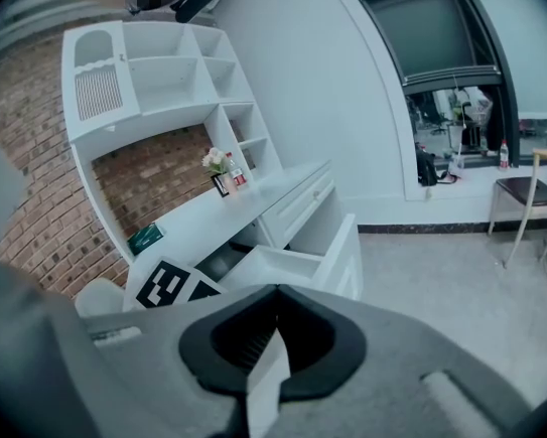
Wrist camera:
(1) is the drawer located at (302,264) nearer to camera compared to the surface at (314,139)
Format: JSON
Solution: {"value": true}
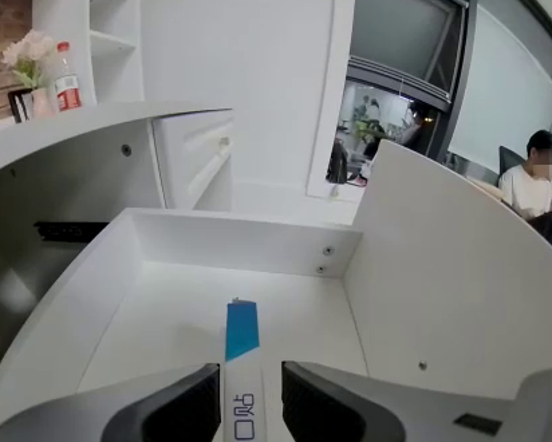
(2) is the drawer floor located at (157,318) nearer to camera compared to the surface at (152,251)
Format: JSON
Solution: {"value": true}
